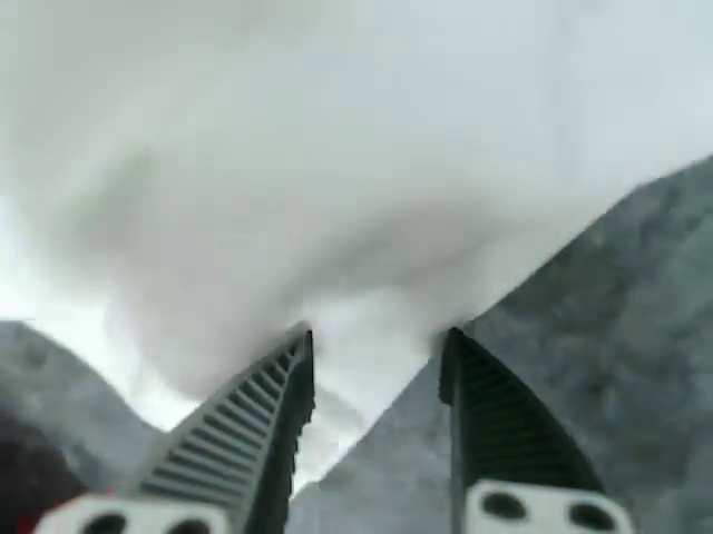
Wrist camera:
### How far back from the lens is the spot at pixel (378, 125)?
Roughly 11.2 cm.

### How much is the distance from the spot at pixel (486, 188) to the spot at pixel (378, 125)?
Roughly 2.9 cm.

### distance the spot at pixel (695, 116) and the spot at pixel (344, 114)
Around 7.2 cm.

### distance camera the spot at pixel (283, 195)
12.1 cm, roughly.

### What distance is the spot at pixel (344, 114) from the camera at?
I'd estimate 11.2 cm.

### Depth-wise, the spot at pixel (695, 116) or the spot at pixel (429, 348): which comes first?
The spot at pixel (695, 116) is closer.

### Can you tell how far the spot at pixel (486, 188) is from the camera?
I'd say 11.6 cm.

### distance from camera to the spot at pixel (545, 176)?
About 11.5 cm from the camera.

